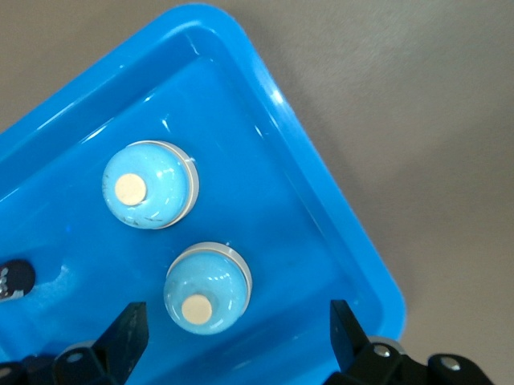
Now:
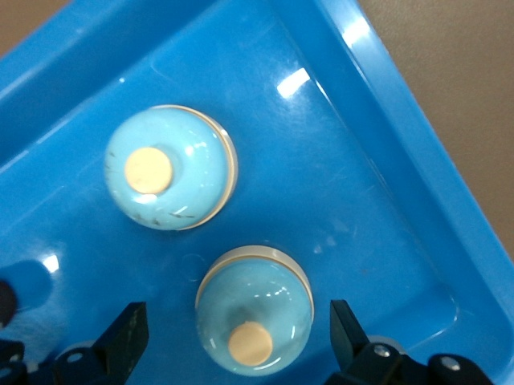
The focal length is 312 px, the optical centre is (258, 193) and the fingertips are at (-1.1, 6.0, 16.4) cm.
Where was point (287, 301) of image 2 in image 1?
[226, 281]
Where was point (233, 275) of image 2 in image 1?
[189, 262]
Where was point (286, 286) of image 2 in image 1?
[227, 271]
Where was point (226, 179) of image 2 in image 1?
[187, 193]
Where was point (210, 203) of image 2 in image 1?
[174, 210]
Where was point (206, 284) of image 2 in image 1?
[172, 268]
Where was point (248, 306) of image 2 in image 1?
[197, 284]
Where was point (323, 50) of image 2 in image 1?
[255, 106]
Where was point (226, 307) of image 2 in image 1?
[183, 284]
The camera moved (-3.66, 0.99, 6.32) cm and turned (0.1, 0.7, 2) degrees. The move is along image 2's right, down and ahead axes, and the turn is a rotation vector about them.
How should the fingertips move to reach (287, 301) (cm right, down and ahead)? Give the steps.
Same point in image 1: (226, 281)
Lens distortion: small
Without the rotation = (226, 281) rotated by (-0.1, -0.7, -2) degrees = (225, 283)
Shift in x = 225 − 287 = -62 px
Pixels from centre = 225 − 258 = -33 px
Depth = (focal length × move right − pixels from centre × move ahead) ÷ shift = (312 × (-3.66) − (-33) × 6.32) ÷ (-62) = (-1141.92 − (-208.56)) ÷ (-62) = -933.36 ÷ (-62) = 15.1 cm
Right of the camera = (x − centre x) × depth ÷ focal length = (287 − 258) × 15.1 ÷ 312 = 1.4 cm
Down from the camera = (y − centre y) × depth ÷ focal length = (301 − 193) × 15.1 ÷ 312 = 5.2 cm
Offset = (right, down, depth) − fingertips = (1.4, 5.2, 15.1) − (-1.1, 6.0, 16.4) = (2.5, -0.8, -1.3) cm
Would the fingertips close on that exact spot? maybe
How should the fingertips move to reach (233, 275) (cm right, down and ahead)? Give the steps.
Same point in image 1: (189, 262)
Lens distortion: small
Without the rotation = (189, 262) rotated by (-0.1, -0.7, -2) degrees = (187, 265)
Shift in x = 187 − 233 = -46 px
Pixels from centre = 187 − 258 = -71 px
Depth = (focal length × move right − pixels from centre × move ahead) ÷ shift = (312 × (-3.66) − (-71) × 6.32) ÷ (-46) = (-1141.92 − (-448.72)) ÷ (-46) = -693.2 ÷ (-46) = 15.1 cm
Right of the camera = (x − centre x) × depth ÷ focal length = (233 − 258) × 15.1 ÷ 312 = -1.2 cm
Down from the camera = (y − centre y) × depth ÷ focal length = (275 − 193) × 15.1 ÷ 312 = 4.0 cm
Offset = (right, down, depth) − fingertips = (-1.2, 4.0, 15.1) − (-1.1, 6.0, 16.4) = (-0.1, -2.0, -1.3) cm
Would the fingertips close on that exact spot? no
